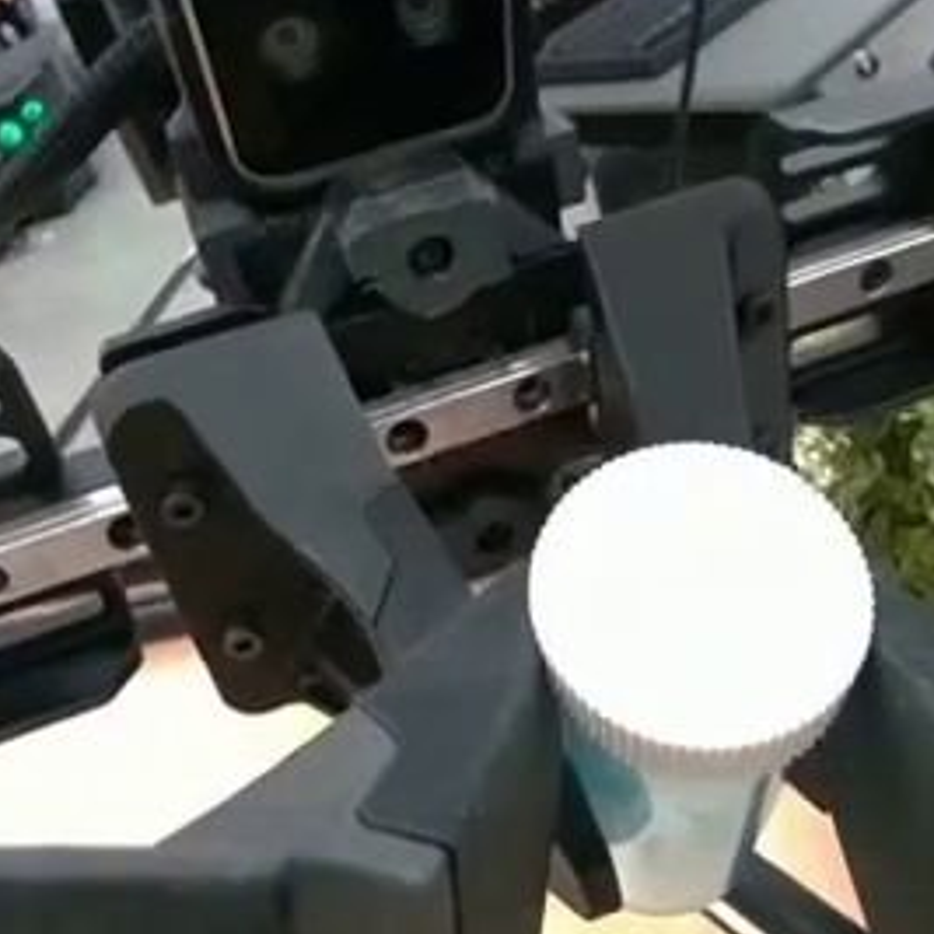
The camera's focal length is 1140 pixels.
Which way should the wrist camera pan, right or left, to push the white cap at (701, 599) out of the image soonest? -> left
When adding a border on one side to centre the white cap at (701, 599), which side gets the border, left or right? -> right
